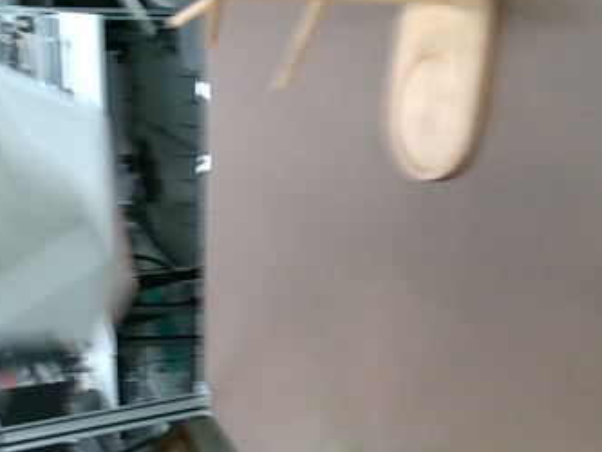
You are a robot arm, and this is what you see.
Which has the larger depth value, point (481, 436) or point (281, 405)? point (281, 405)
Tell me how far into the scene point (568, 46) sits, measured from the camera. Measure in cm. 63.7
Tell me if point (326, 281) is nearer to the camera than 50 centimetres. no
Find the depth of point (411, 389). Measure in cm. 86.8
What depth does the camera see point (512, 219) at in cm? 70.3
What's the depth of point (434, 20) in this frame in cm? 77.4
